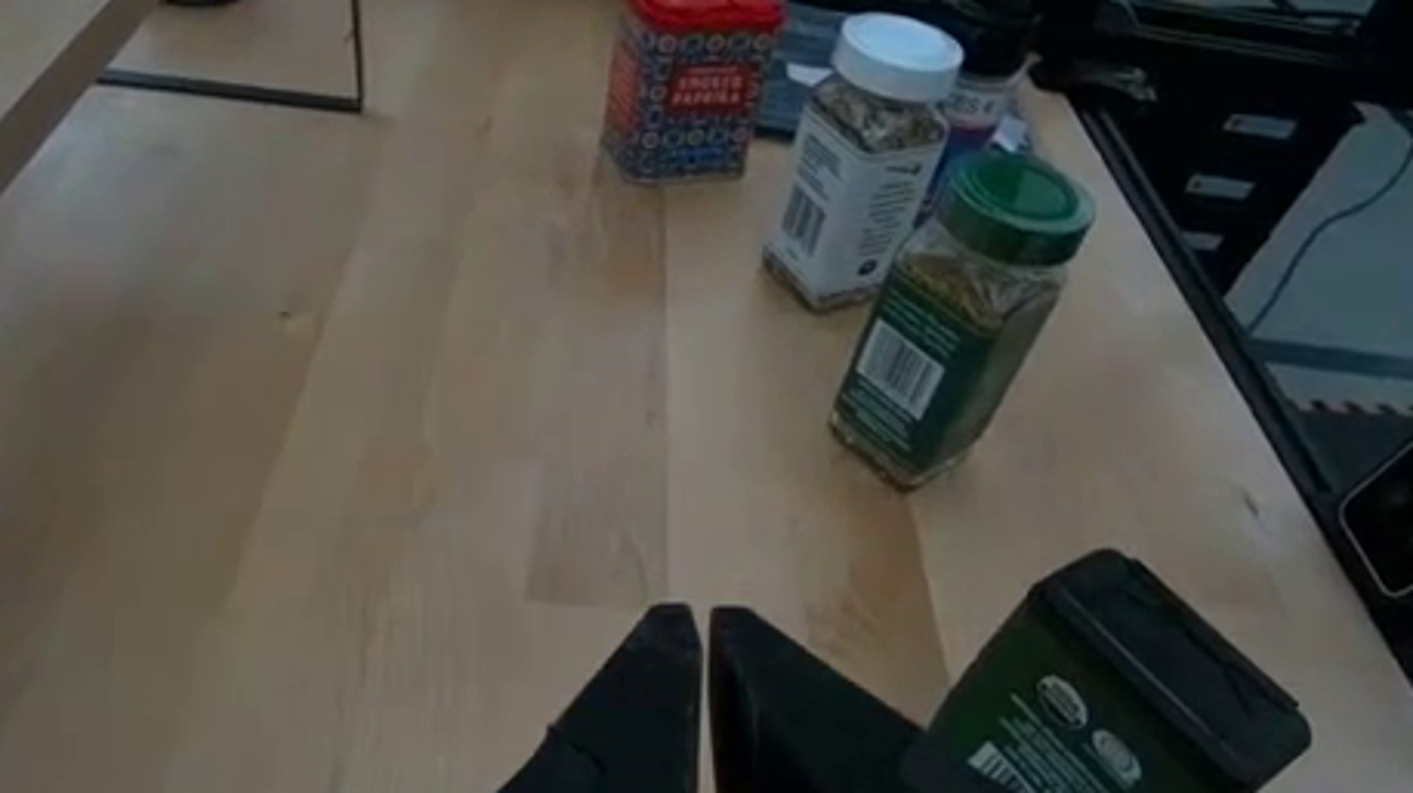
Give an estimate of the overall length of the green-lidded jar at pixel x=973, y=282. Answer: approximately 4.3 inches
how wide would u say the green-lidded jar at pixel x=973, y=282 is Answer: approximately 2.0 inches
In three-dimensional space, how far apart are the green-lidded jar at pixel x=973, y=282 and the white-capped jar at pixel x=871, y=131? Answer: approximately 3.8 inches
